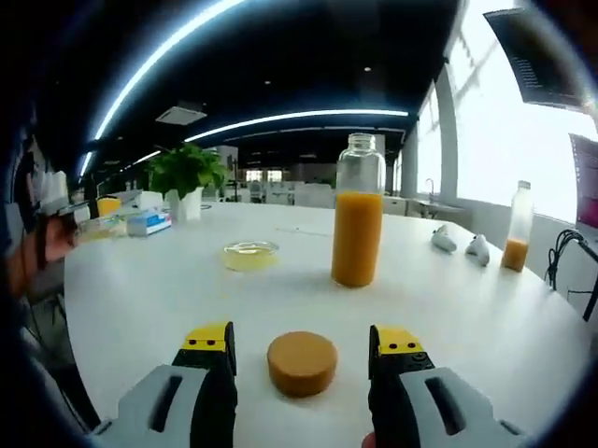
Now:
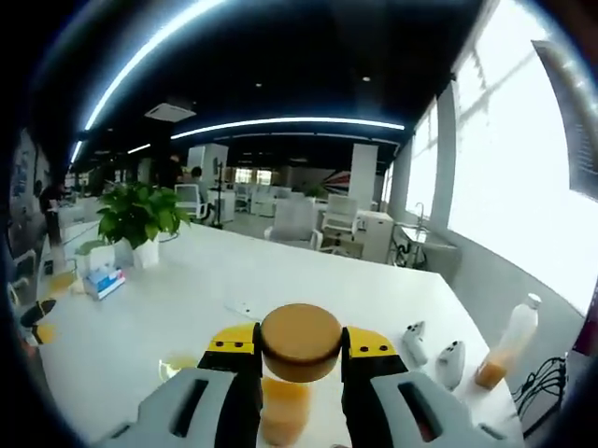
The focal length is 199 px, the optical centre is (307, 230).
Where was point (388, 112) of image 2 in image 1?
[391, 100]
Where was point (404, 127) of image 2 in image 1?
[407, 113]
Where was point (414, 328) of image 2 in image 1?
[438, 230]
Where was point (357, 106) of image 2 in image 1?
[361, 97]
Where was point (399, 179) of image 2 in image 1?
[408, 163]
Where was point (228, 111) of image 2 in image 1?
[238, 111]
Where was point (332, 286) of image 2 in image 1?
hidden
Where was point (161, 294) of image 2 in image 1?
[210, 228]
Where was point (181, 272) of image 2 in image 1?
[225, 220]
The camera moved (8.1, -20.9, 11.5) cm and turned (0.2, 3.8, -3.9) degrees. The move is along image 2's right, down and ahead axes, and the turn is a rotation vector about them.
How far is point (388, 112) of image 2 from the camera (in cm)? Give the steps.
Same point in image 1: (391, 100)
Lens distortion: too large to triangulate
Depth ≈ 294.7 cm
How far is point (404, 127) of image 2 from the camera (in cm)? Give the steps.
Same point in image 1: (407, 113)
Lens distortion: too large to triangulate
Depth ≈ 330.6 cm
